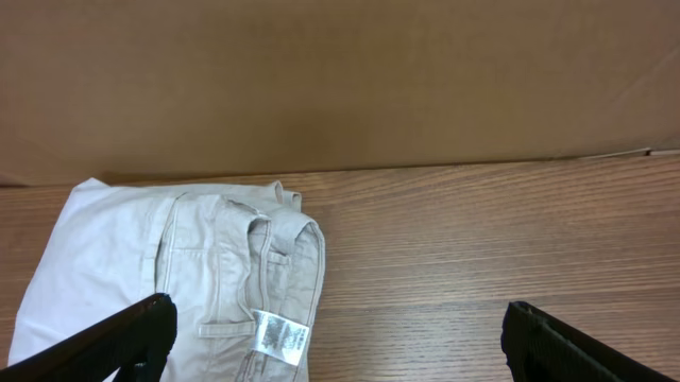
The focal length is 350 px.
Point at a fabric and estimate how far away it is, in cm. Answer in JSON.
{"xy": [216, 244], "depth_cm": 33.1}
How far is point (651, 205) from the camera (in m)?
0.41
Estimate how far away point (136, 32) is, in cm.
23.8
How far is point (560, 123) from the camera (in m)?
0.37
